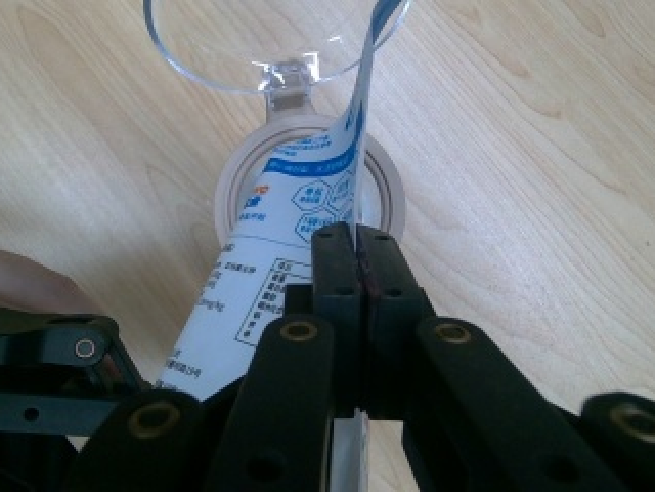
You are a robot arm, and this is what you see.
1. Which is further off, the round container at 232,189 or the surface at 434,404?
the round container at 232,189
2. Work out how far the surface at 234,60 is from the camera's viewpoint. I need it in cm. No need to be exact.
27cm
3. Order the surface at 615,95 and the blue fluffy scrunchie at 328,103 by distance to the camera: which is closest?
The camera can't see the blue fluffy scrunchie from here.
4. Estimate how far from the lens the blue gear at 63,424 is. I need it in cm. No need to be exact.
I don't see a blue gear.
